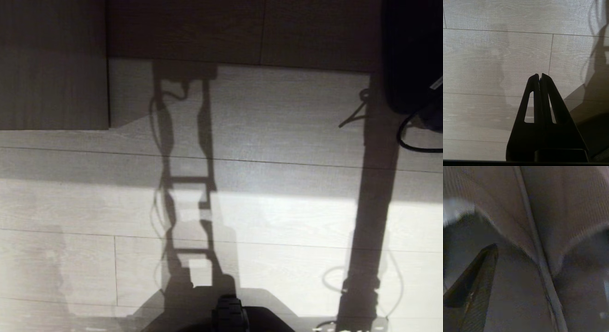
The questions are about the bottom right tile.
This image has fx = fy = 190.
Where along the depth axis is the spot at (517, 318), counting from the camera?
6.6in
the depth at the slippers seen at (538, 203)?
6.9in
I want to know how far the spot at (537, 184) is from the camera.
7.1in
Estimate the distance from the camera to the spot at (444, 249).
6.9in
Compute the depth of the spot at (513, 289) in camera coordinates.
6.8in
Give me the depth of the spot at (540, 197).
6.9in
What's the distance from my viewpoint to the spot at (586, 297)?
6.7in
Could you tell me how far apart the spot at (537, 184) and the spot at (513, 289) really are?
3.9in
